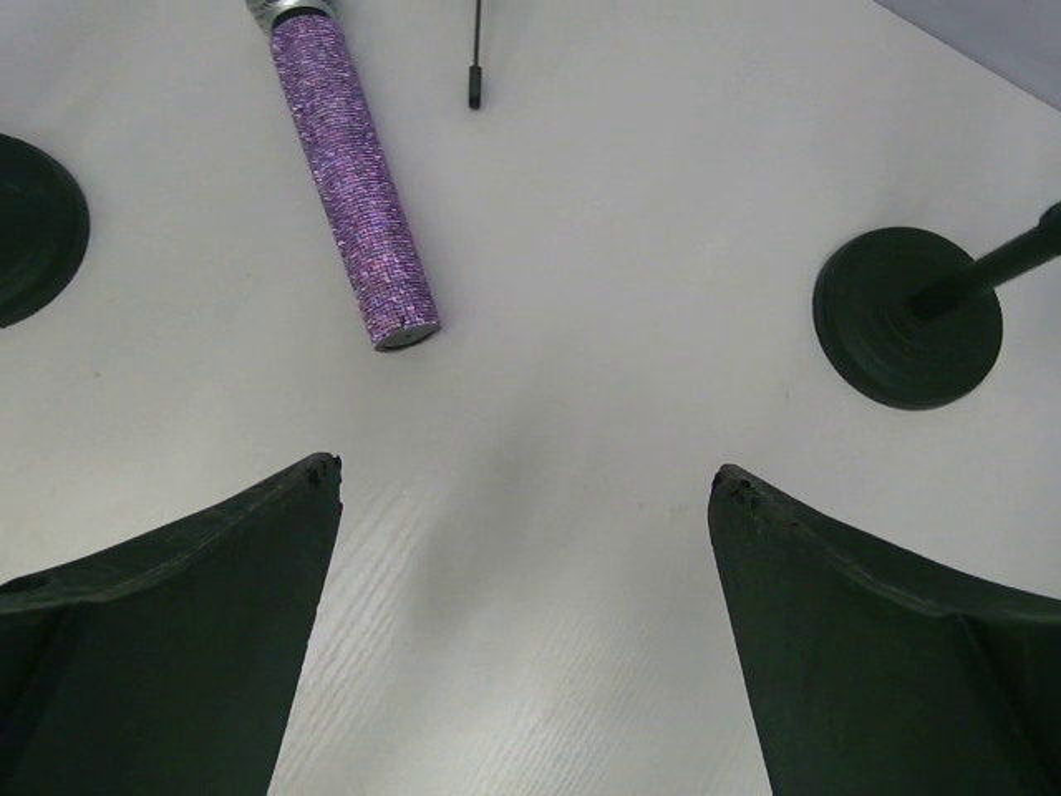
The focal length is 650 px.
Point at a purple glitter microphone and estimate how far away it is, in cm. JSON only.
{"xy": [310, 53], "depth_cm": 33.6}
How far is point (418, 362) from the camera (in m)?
0.344
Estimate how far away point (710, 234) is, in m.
0.380
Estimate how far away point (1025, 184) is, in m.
0.412
